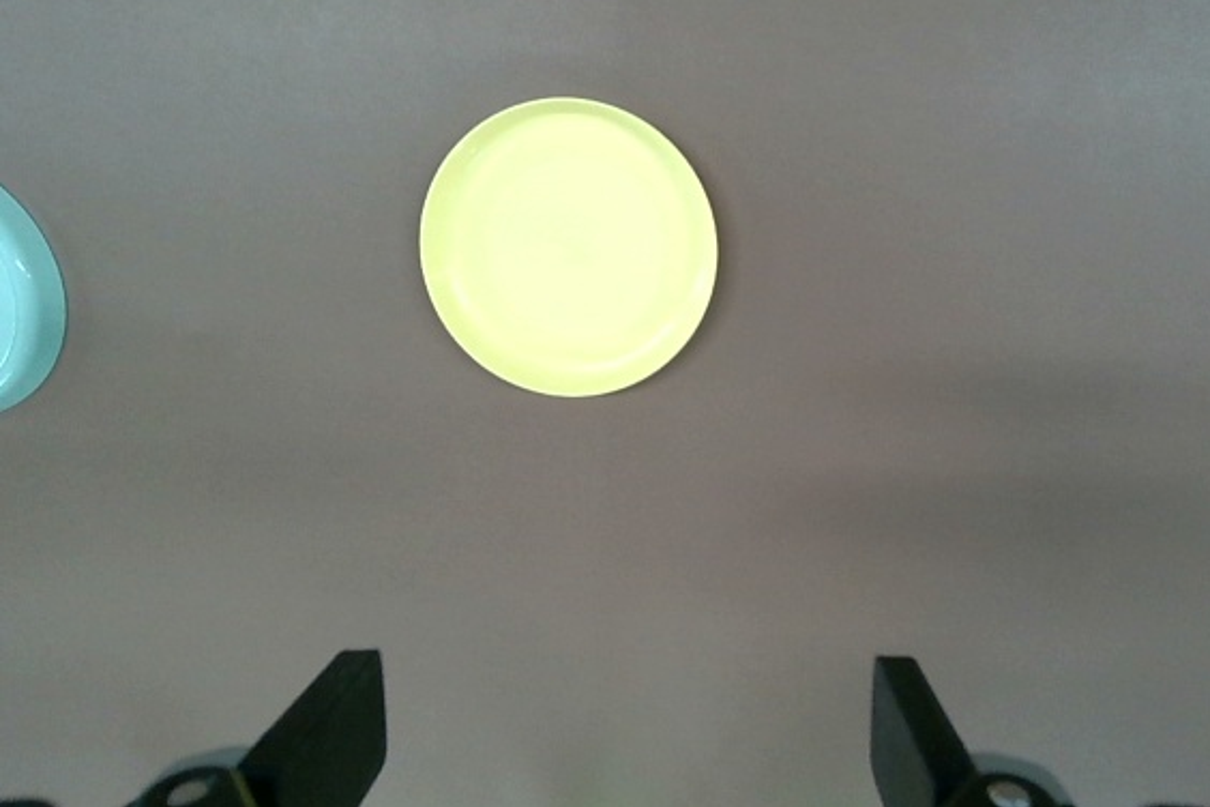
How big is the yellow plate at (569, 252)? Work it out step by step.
Actual size ≈ 18.5 cm
Opposite edges: (569, 99), (569, 395)
Size in pixels = 395 - 99 = 296 px
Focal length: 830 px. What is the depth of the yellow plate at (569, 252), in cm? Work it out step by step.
Depth = focal length * actual size / size in pixels = 830 * 18.5 / 296 = 51.9 cm
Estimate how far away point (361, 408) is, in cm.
56.2
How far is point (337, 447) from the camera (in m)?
0.569
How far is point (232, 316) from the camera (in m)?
0.549
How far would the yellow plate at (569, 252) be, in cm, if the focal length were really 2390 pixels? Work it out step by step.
Depth = focal length * actual size / size in pixels = 2390 * 18.5 / 296 = 149.4 cm
